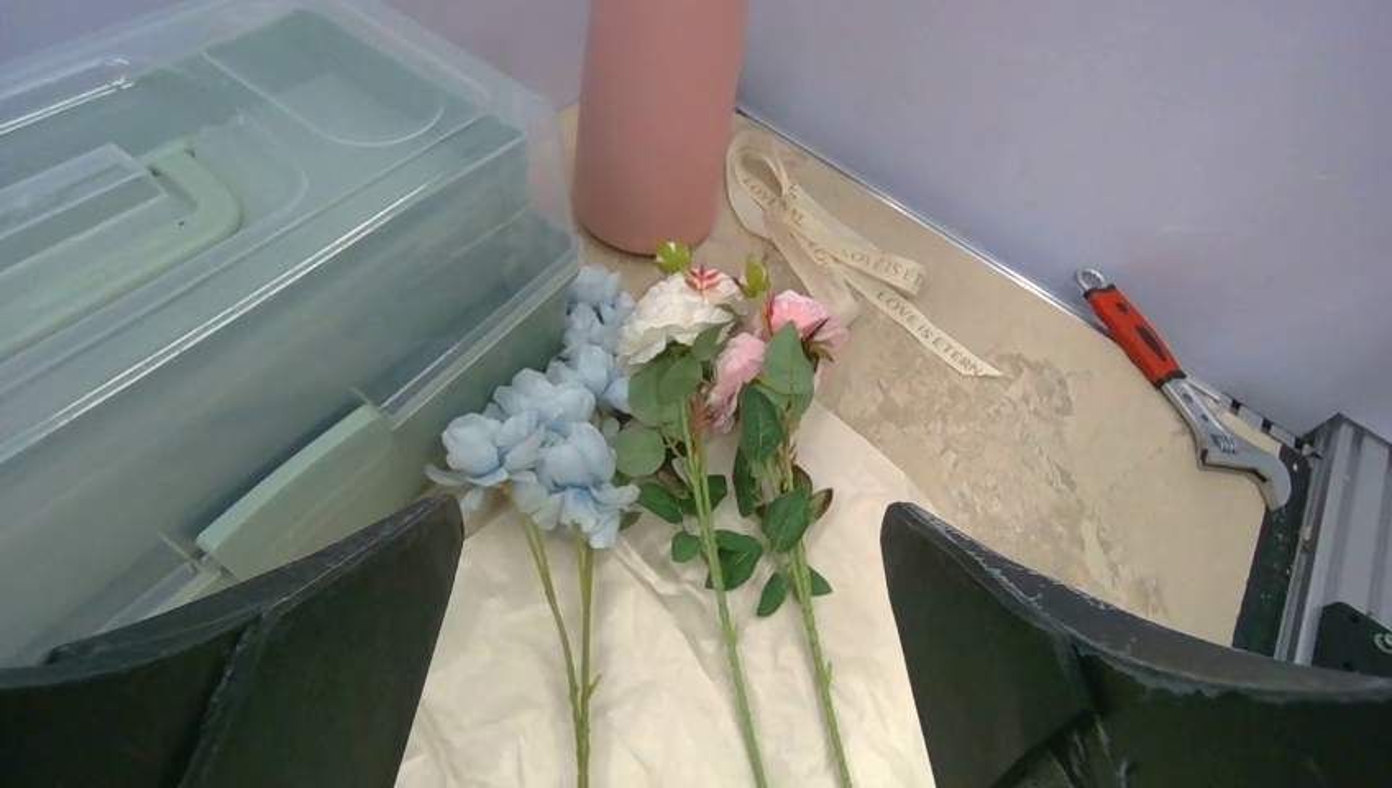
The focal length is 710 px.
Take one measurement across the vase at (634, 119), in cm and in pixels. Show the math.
Actual size ≈ 11.5 cm
Endpoints: (580, 112), (731, 132)
Size in pixels = √((731 − 580)² + (132 − 112)²) = 152 px
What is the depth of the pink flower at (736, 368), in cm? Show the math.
Actual size ≈ 6.0 cm
Endpoints: (713, 414), (753, 337)
Size in pixels = √((753 − 713)² + (414 − 337)²) = 87 px
Distance = focal length × actual size / size in pixels = 710 × 6.0 / 87 = 49.0 cm
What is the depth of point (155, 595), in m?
0.291
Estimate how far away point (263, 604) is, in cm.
8.7
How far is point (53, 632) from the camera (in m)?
0.265
